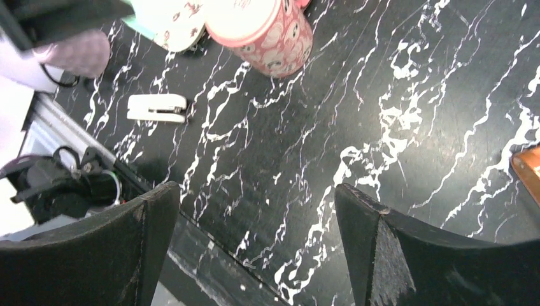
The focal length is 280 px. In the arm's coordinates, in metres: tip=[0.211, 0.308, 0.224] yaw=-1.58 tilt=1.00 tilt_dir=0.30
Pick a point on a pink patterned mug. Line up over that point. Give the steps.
Pink patterned mug: pixel (261, 28)
Where the gripper would land: (335, 178)
Error right in the picture ≈ -0.040 m
Error up in the picture ≈ 0.142 m
Picture right, in the arm's axes = (cos(yaw), sin(yaw)) = (cos(-1.58), sin(-1.58)) = (-0.009, -1.000)
Picture up, in the arm's axes = (-sin(yaw), cos(yaw)) = (1.000, -0.009)
Move = error right · picture right + error up · picture up = -0.040 · (-0.009, -1.000) + 0.142 · (1.000, -0.009) = (0.142, 0.039) m
Goal = tip + move = (0.211, 0.308) + (0.142, 0.039) = (0.353, 0.347) m
Length of the move = √(0.142² + 0.039²) = 0.147 m
Lined up already (within 0.02 m)? 0.147 ≥ 0.02, so no
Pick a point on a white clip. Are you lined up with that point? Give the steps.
White clip: pixel (151, 108)
Where the gripper would land: (335, 178)
Error right in the picture ≈ -0.272 m
Error up in the picture ≈ 0.110 m
Picture right, in the arm's axes = (cos(yaw), sin(yaw)) = (cos(-1.58), sin(-1.58)) = (-0.009, -1.000)
Picture up, in the arm's axes = (-sin(yaw), cos(yaw)) = (1.000, -0.009)
Move = error right · picture right + error up · picture up = -0.272 · (-0.009, -1.000) + 0.110 · (1.000, -0.009) = (0.112, 0.271) m
Goal = tip + move = (0.211, 0.308) + (0.112, 0.271) = (0.323, 0.579) m
Length of the move = √(0.112² + 0.271²) = 0.293 m
Lined up (within 0.02 m)? 0.293 ≥ 0.02, so no
